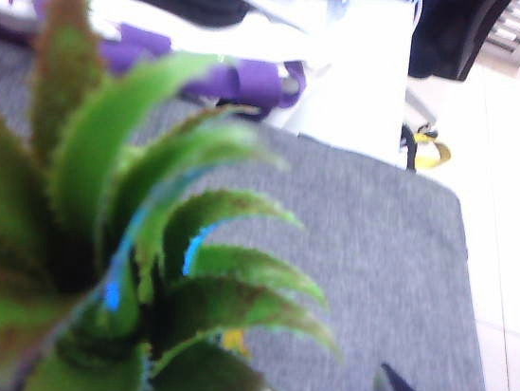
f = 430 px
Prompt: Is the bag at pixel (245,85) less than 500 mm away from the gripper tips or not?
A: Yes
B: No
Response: A

